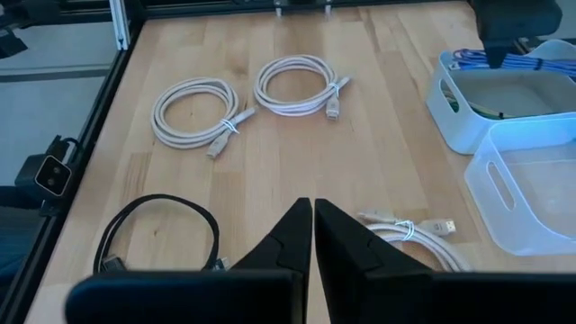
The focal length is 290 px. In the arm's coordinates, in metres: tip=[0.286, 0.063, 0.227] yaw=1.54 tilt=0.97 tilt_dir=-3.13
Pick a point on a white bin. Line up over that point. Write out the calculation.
White bin: pixel (520, 171)
Spot straight below the gripper: (310, 310)
Gap right in the image ≈ 0.290 m
Gap up in the image ≈ 0.167 m
Image right, in the arm's axes = (cos(yaw), sin(yaw)) = (cos(1.54), sin(1.54)) = (0.031, 1.000)
Image up, in the arm's axes = (-sin(yaw), cos(yaw)) = (-1.000, 0.031)
Move = gap right × image right + gap up × image up = 0.290 × (0.031, 1.000) + 0.167 × (-1.000, 0.031) = (-0.158, 0.295) m
Target = tip + move = (0.286, 0.063) + (-0.158, 0.295) = (0.128, 0.358) m
Length of the move = √((-0.158)² + 0.295²) = 0.335 m
Lined up to begin with (within 0.02 m)? 0.335 ≥ 0.02, so no
